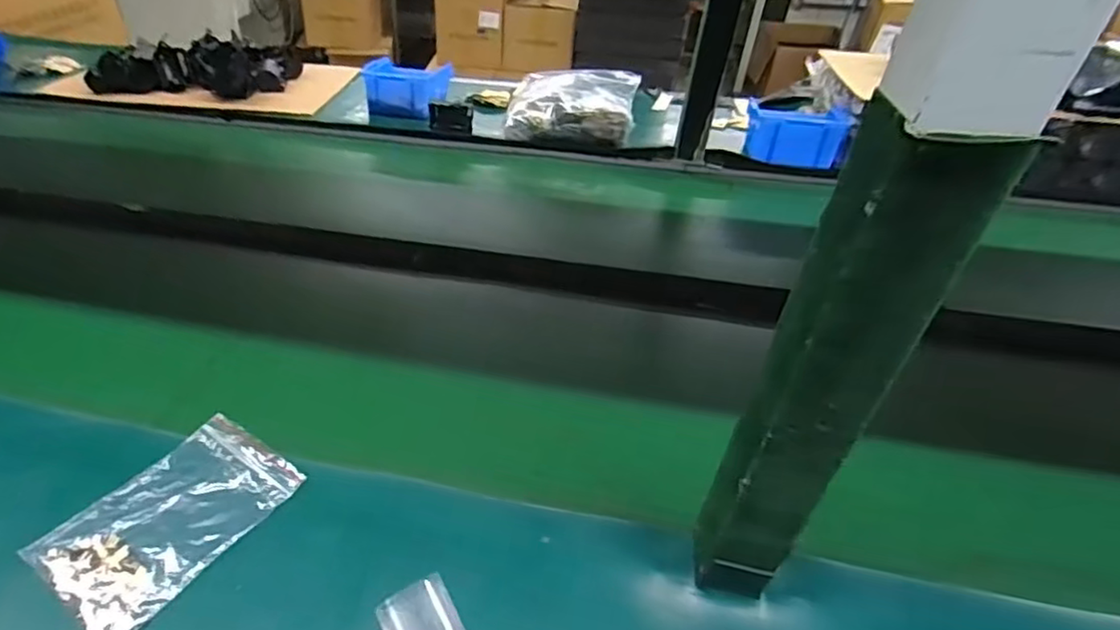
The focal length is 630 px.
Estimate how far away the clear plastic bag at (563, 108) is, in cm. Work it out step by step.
Endpoints: (507, 106), (633, 114)
Real size ≈ 20.1 cm
Apparent size = √((633 - 507)² + (114 - 106)²) = 126 px
Distance from the camera = focal length × real size / apparent size = 630 × 20.1 / 126 = 100.5 cm
